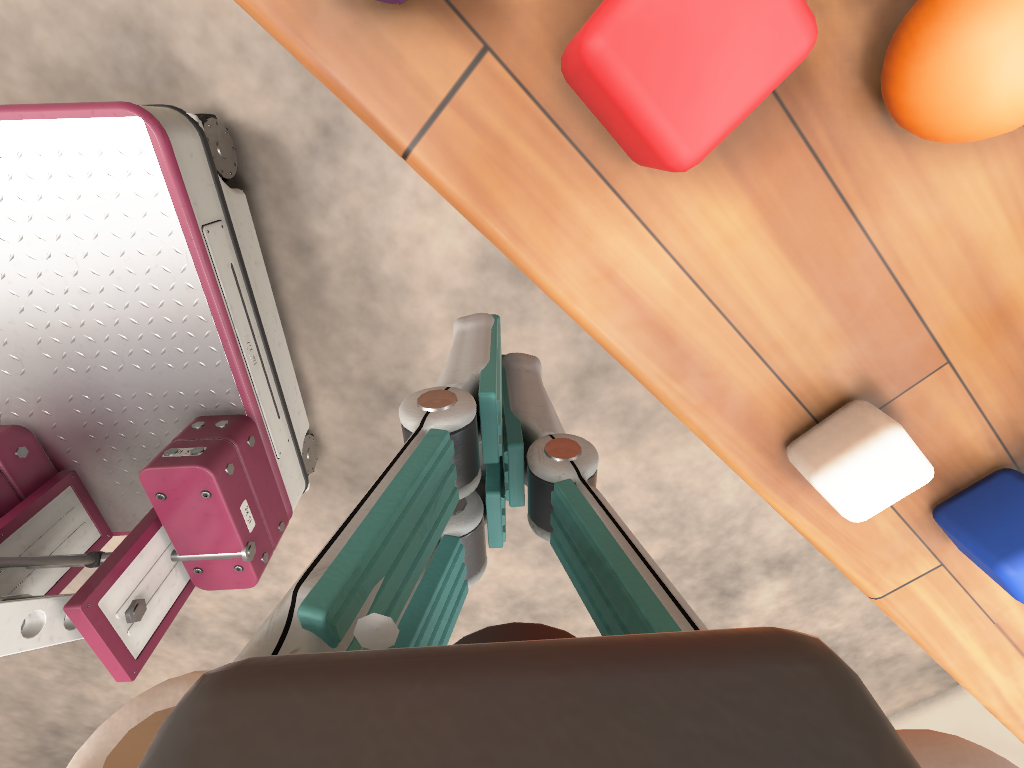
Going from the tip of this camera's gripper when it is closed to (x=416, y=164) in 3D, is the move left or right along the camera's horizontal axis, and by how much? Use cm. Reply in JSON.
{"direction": "left", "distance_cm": 3.8}

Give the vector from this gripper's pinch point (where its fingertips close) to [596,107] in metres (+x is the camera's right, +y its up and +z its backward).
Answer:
(0.034, 0.108, -0.039)

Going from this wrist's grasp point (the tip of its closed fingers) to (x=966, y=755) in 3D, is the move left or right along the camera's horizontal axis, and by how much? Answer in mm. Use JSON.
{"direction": "right", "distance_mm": 38}

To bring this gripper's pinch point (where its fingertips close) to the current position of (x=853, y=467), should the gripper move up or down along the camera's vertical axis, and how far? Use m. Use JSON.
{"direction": "down", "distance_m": 0.037}

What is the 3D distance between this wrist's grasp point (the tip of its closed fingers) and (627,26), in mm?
114

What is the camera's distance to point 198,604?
146.0 cm

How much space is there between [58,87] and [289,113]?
1.288 ft

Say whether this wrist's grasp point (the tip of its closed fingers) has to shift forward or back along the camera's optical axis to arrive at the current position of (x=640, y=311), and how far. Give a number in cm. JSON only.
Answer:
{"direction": "forward", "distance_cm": 10.1}

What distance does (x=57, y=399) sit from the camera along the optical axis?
2.754 feet

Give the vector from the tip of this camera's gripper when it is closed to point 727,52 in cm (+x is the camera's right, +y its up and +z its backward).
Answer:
(6.7, 10.4, -0.5)

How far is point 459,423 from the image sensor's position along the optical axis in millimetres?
85

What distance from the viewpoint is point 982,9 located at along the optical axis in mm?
143

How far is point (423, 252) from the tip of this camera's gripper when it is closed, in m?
0.91

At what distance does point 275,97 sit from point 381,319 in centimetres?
44.5

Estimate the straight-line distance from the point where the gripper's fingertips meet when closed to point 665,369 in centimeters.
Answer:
14.6

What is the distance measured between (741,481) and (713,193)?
1291 mm

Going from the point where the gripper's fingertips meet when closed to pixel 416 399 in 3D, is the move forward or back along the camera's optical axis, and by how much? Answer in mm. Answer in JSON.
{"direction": "back", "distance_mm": 42}

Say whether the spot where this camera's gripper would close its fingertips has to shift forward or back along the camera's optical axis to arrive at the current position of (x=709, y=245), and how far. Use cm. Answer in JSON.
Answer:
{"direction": "forward", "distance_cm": 8.7}

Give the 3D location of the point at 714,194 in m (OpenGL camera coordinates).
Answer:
(0.091, 0.085, -0.209)

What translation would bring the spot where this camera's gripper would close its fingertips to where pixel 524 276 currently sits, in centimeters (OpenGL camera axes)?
(3.0, 24.0, -87.9)
